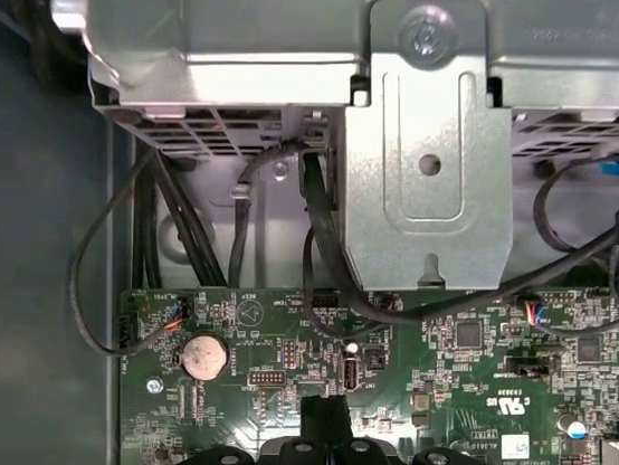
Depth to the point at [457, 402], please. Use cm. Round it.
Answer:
21 cm
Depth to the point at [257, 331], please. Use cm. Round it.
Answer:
21 cm
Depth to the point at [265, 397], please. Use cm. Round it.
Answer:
21 cm
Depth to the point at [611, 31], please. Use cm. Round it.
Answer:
13 cm
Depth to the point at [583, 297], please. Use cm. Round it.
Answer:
22 cm
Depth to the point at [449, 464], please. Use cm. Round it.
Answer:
10 cm
